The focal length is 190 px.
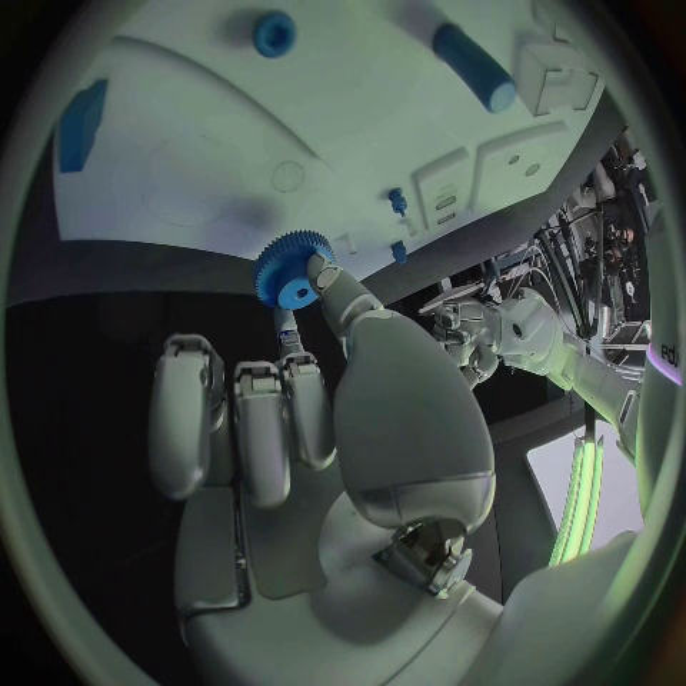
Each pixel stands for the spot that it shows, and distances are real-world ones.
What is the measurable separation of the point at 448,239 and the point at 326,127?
11.58 inches

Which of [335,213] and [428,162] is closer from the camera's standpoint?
[428,162]

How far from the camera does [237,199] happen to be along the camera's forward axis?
10.8cm

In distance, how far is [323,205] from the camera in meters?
0.147

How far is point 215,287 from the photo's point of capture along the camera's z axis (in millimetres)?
210

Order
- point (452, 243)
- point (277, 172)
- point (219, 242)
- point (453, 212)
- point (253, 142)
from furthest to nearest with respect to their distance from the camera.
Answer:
point (452, 243), point (453, 212), point (219, 242), point (277, 172), point (253, 142)

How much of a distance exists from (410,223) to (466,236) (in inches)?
7.16

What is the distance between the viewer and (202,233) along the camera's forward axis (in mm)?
119

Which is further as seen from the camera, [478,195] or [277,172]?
[478,195]

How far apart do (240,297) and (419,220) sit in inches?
9.82

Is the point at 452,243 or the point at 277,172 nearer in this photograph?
the point at 277,172

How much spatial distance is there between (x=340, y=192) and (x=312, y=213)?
0.029 m

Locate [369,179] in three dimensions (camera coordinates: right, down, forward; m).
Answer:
(0.026, -0.105, 0.133)

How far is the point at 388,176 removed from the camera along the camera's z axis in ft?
0.435

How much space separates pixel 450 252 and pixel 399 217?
0.229 metres

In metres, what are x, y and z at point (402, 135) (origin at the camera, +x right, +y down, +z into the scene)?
(0.044, -0.111, 0.096)

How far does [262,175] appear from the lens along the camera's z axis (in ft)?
0.325

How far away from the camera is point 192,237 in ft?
0.384

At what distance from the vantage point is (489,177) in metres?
0.133

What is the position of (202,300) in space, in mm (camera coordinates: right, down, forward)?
(-164, -41, 198)

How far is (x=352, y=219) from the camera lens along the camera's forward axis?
17.7 centimetres

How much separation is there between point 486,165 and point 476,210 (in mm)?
96

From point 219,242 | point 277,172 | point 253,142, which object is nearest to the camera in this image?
point 253,142
